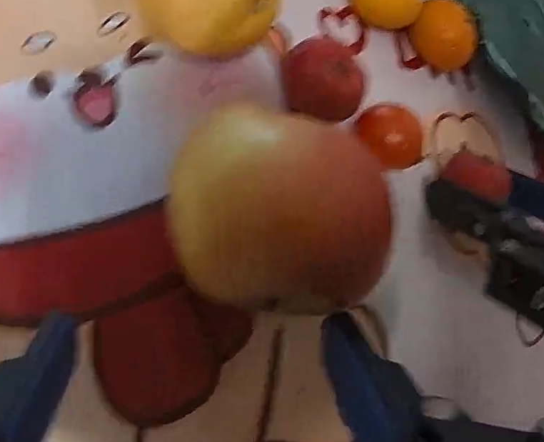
(1) Any idea how far the surface at (133, 230) is from the surface at (402, 79)?
A: 2.9 inches B: 6.1 inches
Solution: B: 6.1 inches
(2) The surface at (513, 388) vs the big apple at (280, 210), which is nearer the lens?
A: the surface at (513, 388) B: the big apple at (280, 210)
Solution: B: the big apple at (280, 210)
(3) Depth check: is the surface at (133, 230) in front of the surface at (402, 79) from the camera's point of view?
A: Yes B: No
Solution: A: Yes
(4) Give the depth of the surface at (239, 427) relative to the camera.
A: 3.3 inches B: 5.7 inches
Solution: B: 5.7 inches
(5) how far between the surface at (450, 72) and the big apple at (280, 210)
A: 16.1 inches B: 1.5 inches C: 7.4 inches D: 3.4 inches
Solution: C: 7.4 inches
(6) how far apart the surface at (513, 388) and the surface at (239, 427)
A: 13.3 inches B: 6.5 inches C: 27.4 inches D: 56.3 inches
Solution: B: 6.5 inches
(7) I need to know which is nearer the camera, the surface at (450, 72) or the surface at (361, 126).
A: the surface at (450, 72) B: the surface at (361, 126)
Solution: B: the surface at (361, 126)
(8) What is the depth value of the surface at (105, 43)?
A: 6.0 inches B: 13.4 inches C: 4.0 inches D: 8.9 inches
Solution: A: 6.0 inches
